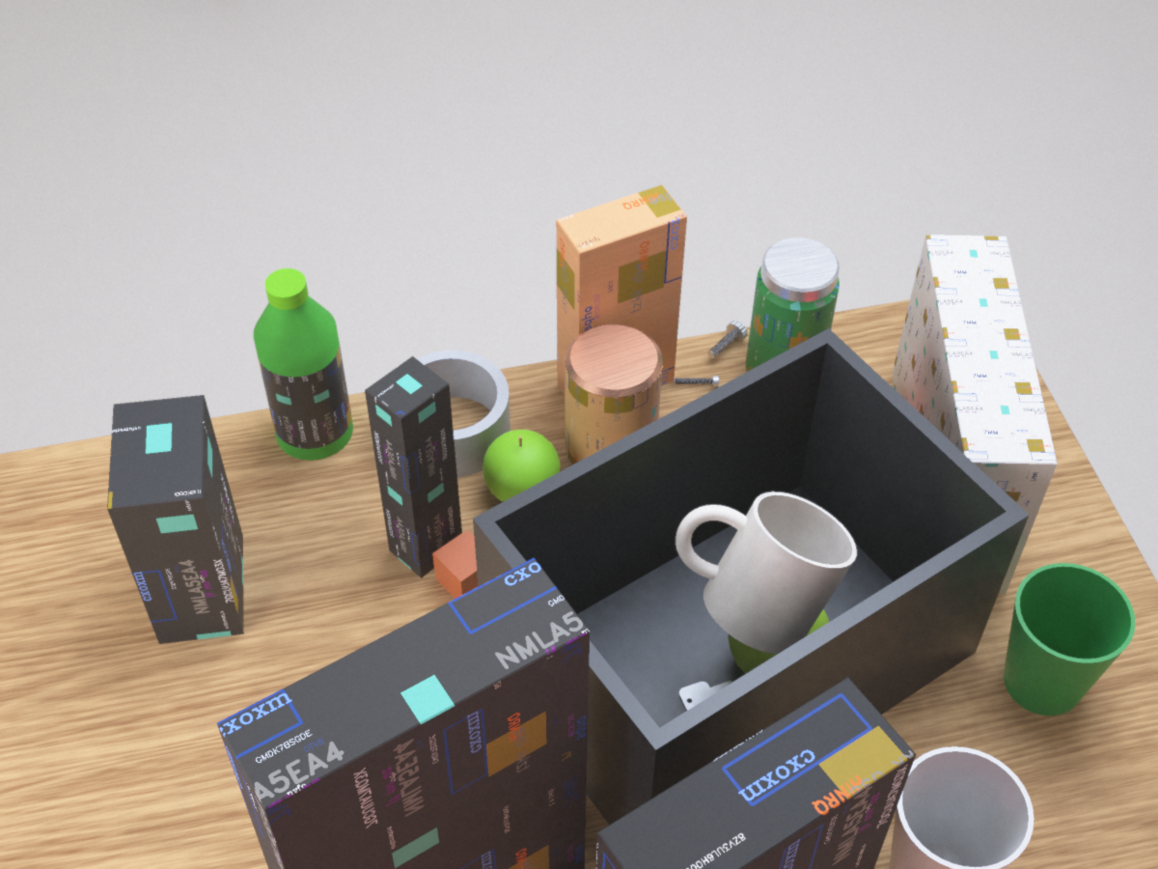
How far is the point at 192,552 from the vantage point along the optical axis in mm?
1053

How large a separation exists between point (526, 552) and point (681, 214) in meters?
0.290

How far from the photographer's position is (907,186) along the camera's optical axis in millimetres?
2450

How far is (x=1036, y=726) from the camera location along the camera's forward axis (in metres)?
1.095

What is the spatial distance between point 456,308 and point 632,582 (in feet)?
3.830

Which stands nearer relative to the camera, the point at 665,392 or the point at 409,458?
the point at 409,458

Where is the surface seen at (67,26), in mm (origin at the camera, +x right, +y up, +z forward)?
(-894, 712, 2700)

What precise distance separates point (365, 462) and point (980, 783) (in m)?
0.540

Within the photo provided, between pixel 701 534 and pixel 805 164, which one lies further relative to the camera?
pixel 805 164

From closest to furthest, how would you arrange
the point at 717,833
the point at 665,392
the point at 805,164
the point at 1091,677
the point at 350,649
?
the point at 717,833 < the point at 1091,677 < the point at 350,649 < the point at 665,392 < the point at 805,164

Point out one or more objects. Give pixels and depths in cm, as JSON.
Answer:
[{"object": "jar", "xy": [791, 297], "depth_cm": 119.9}, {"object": "bolt", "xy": [699, 380], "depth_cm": 129.2}]

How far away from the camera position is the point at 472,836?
0.887 metres

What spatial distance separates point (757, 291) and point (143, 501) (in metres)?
0.504

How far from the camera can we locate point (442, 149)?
2500mm

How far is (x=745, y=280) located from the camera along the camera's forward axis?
231.5 centimetres

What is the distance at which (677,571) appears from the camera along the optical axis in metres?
1.174

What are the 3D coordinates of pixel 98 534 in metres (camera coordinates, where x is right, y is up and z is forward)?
(-0.371, -0.077, 1.196)

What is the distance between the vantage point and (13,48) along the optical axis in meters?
2.659
